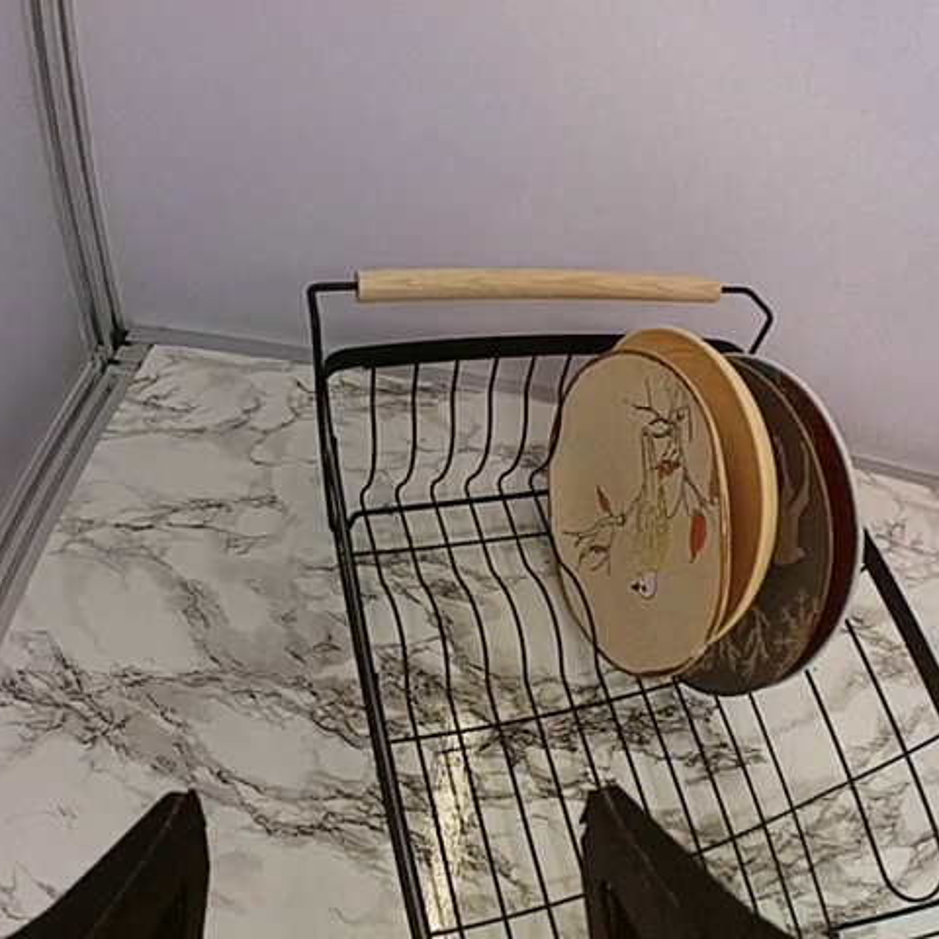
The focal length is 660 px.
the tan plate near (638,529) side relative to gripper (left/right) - Right
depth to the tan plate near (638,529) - 15.4 inches
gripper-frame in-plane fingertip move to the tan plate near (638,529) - 6.0 inches right, 3.9 inches down
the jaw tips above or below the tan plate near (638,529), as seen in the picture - Below
